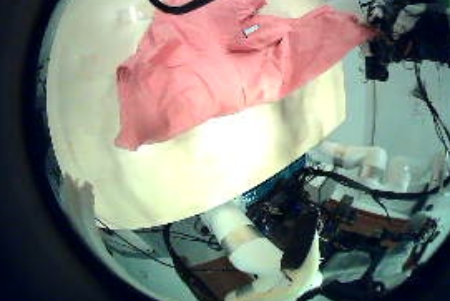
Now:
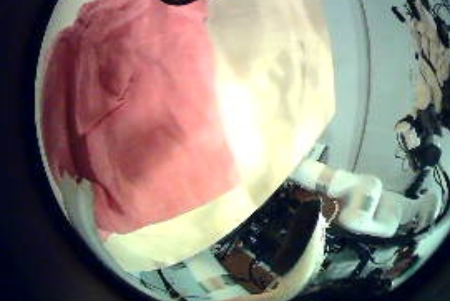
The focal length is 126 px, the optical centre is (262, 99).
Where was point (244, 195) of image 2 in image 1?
[287, 139]
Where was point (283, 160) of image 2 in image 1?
[310, 128]
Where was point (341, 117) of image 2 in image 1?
[351, 136]
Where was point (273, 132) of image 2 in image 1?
[307, 101]
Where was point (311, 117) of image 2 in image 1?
[328, 108]
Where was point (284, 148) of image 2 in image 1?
[312, 119]
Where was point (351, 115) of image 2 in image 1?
[360, 134]
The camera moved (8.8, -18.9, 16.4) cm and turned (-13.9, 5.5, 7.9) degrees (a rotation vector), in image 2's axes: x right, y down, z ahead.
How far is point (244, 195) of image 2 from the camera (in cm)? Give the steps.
Match in image 1: (287, 139)
Lens distortion: too large to triangulate
Depth ≈ 23.1 cm
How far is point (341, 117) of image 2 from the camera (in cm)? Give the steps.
Match in image 1: (351, 136)
Lens distortion: too large to triangulate
Depth ≈ 103.5 cm
